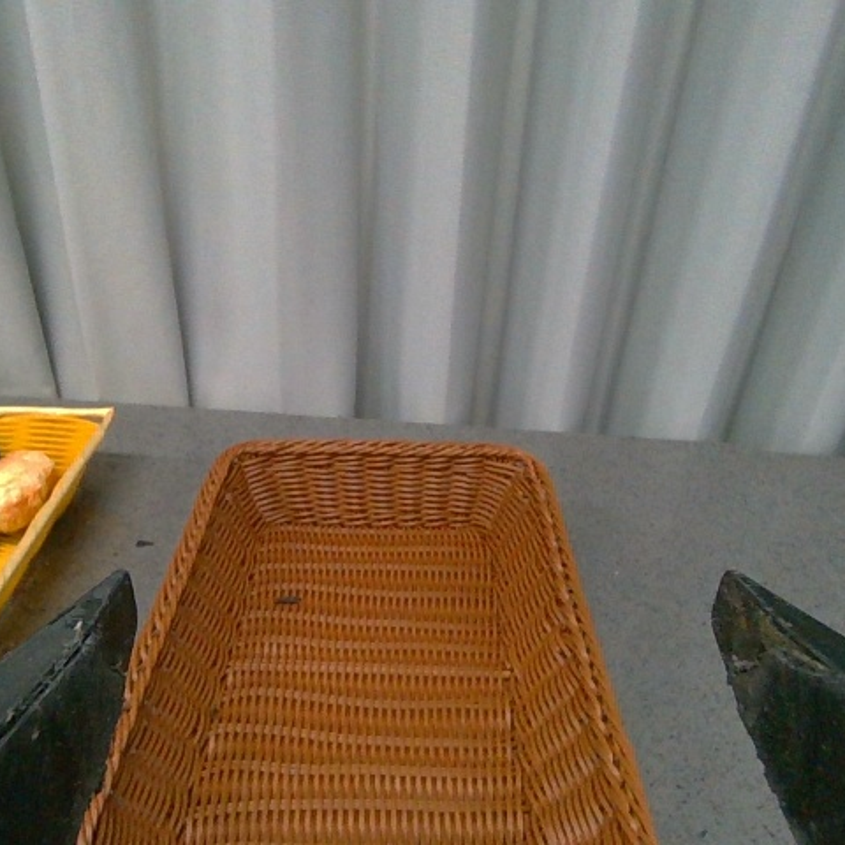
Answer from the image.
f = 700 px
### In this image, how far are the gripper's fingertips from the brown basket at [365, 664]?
Roughly 34.0 centimeters.

